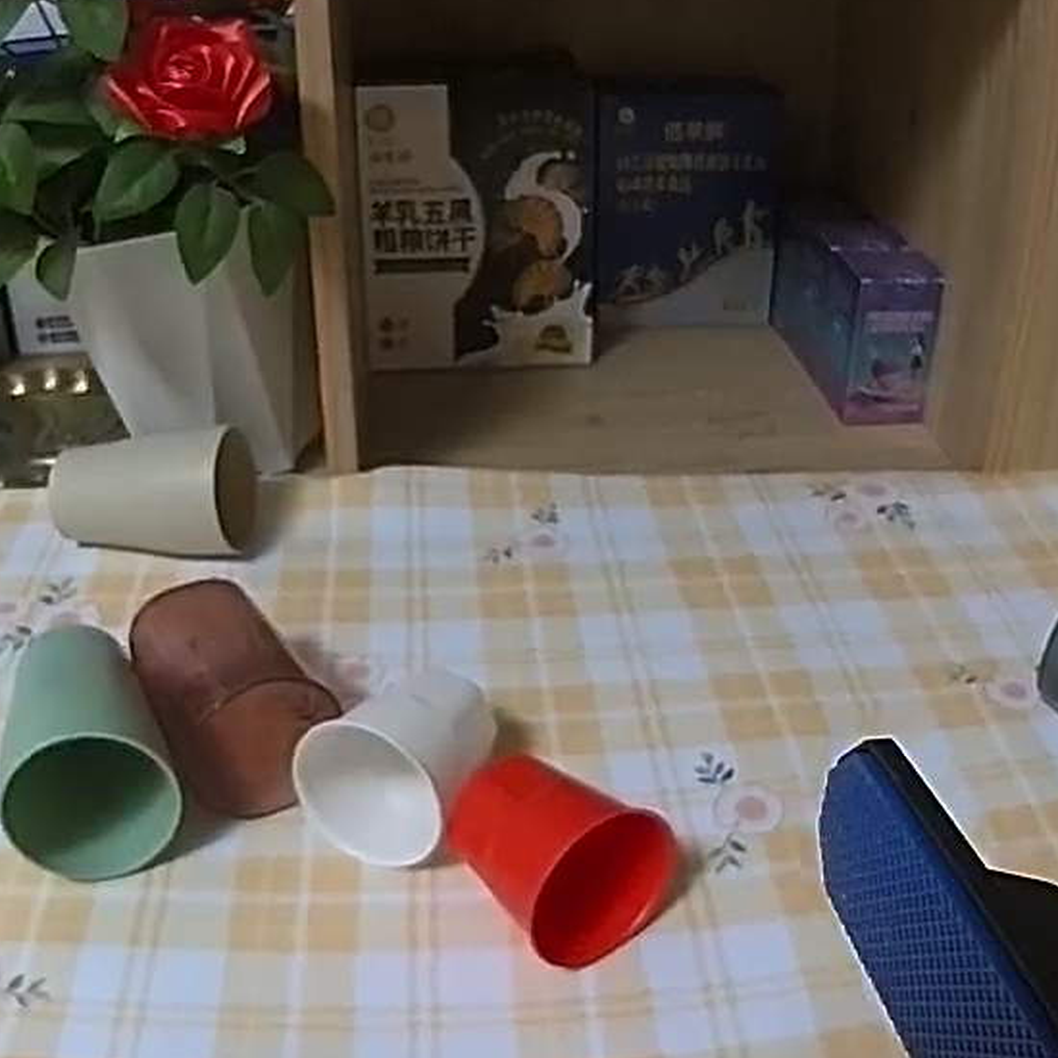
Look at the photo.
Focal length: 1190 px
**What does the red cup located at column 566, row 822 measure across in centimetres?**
~5.3 centimetres.

